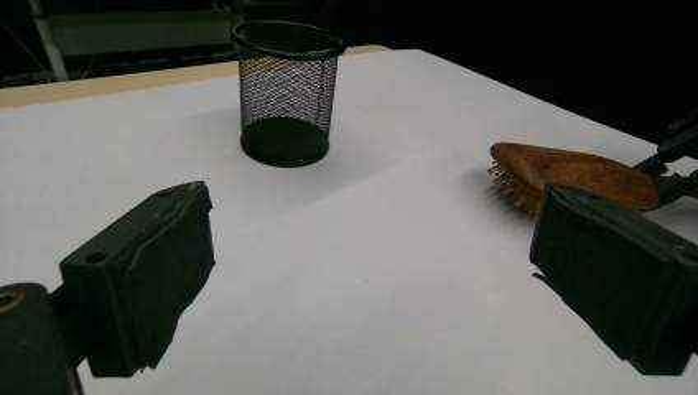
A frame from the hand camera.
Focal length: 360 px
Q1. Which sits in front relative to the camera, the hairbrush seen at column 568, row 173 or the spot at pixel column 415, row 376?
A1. The spot at pixel column 415, row 376.

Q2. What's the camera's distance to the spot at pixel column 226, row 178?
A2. About 28.8 centimeters.

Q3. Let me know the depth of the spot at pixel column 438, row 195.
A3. About 31.4 centimeters.

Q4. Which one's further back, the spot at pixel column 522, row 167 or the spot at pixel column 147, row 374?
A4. The spot at pixel column 522, row 167.

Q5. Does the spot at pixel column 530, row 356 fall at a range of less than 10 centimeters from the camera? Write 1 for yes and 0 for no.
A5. 0

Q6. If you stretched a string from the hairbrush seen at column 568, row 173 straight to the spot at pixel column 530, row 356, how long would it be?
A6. About 16.3 centimeters.

